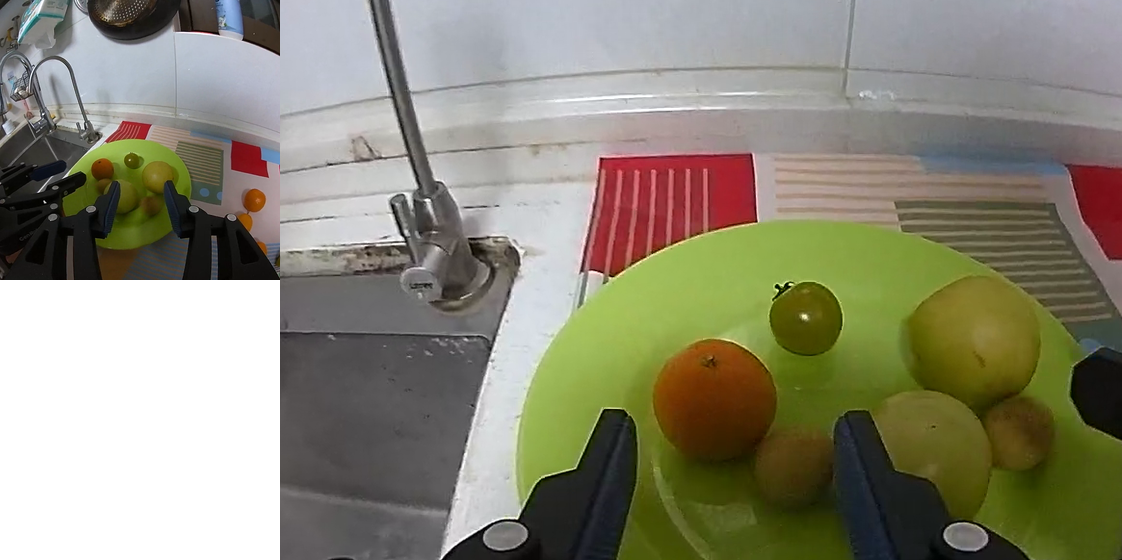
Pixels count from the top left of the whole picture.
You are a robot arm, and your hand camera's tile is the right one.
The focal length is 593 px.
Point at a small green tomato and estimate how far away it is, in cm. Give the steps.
Pixel: (804, 317)
Edges: (769, 319), (843, 319)
Span in the image = 843 - 769 = 74 px
Actual span ≈ 2.9 cm
Depth = focal length × actual span / span in the image = 593 × 2.9 / 74 = 23.2 cm
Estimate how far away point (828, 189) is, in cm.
31.7
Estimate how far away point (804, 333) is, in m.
0.223
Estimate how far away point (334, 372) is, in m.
0.251
